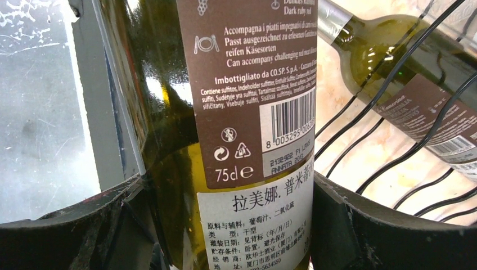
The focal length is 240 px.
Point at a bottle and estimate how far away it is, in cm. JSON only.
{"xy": [214, 62], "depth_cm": 6.5}
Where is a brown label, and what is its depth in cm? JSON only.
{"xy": [411, 109], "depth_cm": 18.5}
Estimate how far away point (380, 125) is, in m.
0.26
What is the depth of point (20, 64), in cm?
38.9
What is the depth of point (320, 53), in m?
0.27
